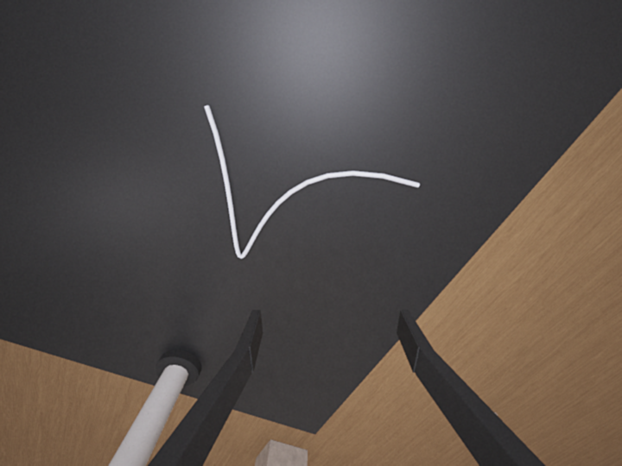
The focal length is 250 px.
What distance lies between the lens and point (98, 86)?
334mm

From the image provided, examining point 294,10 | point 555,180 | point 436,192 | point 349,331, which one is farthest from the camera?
point 555,180

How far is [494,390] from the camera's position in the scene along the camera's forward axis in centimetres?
180.6

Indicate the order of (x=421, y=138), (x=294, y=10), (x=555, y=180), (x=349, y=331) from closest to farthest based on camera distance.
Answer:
(x=294, y=10)
(x=421, y=138)
(x=349, y=331)
(x=555, y=180)

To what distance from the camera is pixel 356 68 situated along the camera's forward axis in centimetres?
32.4

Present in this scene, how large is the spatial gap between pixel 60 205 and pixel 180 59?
303 millimetres

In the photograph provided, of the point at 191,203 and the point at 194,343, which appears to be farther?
the point at 194,343

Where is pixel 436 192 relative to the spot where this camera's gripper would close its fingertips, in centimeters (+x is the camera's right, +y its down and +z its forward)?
(18.3, -11.1, 25.0)

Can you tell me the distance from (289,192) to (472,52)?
294 mm

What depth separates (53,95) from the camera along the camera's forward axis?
33.8 centimetres

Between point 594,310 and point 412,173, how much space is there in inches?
77.98

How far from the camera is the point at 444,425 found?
6.499 feet

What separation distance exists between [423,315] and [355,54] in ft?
5.05

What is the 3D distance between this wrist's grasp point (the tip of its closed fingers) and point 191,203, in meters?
0.34

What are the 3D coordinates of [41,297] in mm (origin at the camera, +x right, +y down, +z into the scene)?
(-508, 121, 476)

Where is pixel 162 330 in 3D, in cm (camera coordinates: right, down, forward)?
(-29.8, 19.7, 50.9)

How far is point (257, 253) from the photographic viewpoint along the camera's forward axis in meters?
0.43

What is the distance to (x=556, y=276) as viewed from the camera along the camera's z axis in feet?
4.62

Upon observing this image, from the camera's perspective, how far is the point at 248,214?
0.41 m

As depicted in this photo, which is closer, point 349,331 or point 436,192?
point 436,192

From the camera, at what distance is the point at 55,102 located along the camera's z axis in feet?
1.12

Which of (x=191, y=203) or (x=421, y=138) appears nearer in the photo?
(x=421, y=138)

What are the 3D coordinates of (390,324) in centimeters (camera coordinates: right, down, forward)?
(15.6, 18.2, 50.0)

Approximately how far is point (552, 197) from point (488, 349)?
1.02 metres

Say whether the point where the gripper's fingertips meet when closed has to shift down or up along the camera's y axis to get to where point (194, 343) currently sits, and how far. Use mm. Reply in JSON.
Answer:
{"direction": "down", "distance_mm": 178}

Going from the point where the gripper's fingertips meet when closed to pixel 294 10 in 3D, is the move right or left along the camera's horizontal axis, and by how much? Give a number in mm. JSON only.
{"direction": "left", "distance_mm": 31}

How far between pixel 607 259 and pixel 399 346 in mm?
1214
